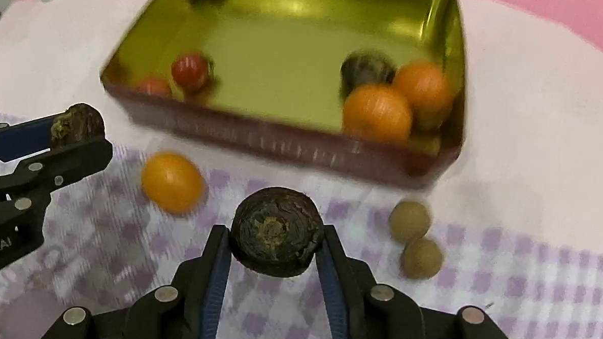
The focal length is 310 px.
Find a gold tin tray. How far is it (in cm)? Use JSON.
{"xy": [295, 10], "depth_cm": 25.9}
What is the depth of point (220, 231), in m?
0.110
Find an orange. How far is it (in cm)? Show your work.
Position in the image: (173, 184)
Opposite edges: (146, 161), (198, 203)
Size in the image = √((198 − 146)² + (203 − 161)²) = 67 px
Physical size ≈ 4.1 cm
Distance from the camera = focal length × physical size ÷ size in the image = 310 × 4.1 ÷ 67 = 19.0 cm
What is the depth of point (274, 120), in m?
0.156
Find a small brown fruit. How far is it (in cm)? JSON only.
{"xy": [422, 260], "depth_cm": 14.5}
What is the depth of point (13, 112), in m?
0.279
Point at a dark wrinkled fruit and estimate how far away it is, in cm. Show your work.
Position in the image: (278, 228)
Opposite edges: (263, 273), (290, 189)
Size in the image = √((290 − 263)² + (273 − 189)²) = 88 px
Physical size ≈ 3.2 cm
Distance from the camera = focal length × physical size ÷ size in the image = 310 × 3.2 ÷ 88 = 11.3 cm
